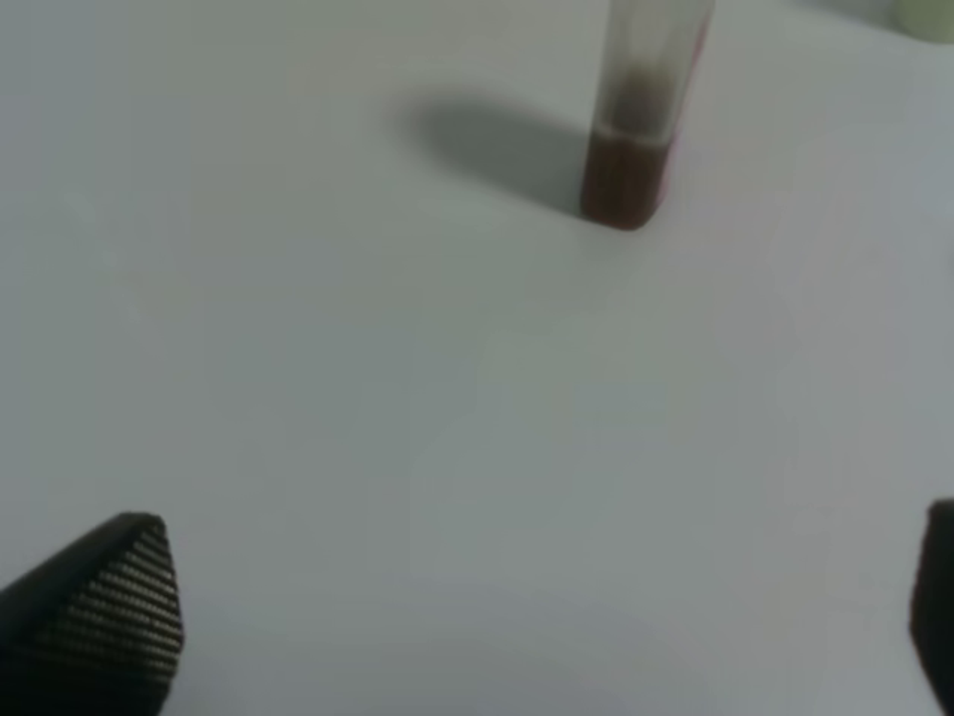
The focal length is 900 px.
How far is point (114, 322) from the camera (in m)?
0.389
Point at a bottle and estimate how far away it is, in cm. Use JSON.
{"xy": [641, 120], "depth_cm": 38.5}
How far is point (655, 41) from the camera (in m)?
0.357
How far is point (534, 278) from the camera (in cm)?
41.5
